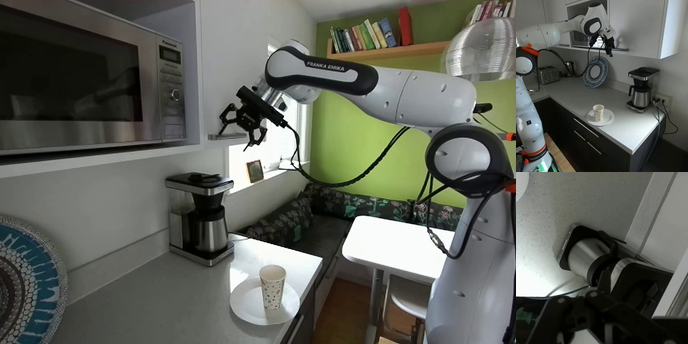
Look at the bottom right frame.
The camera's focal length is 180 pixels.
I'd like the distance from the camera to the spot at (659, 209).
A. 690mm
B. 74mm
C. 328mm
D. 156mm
A. 690mm

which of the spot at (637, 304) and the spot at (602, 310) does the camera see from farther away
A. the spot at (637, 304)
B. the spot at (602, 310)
A. the spot at (637, 304)

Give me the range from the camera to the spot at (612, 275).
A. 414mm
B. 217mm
A. 414mm

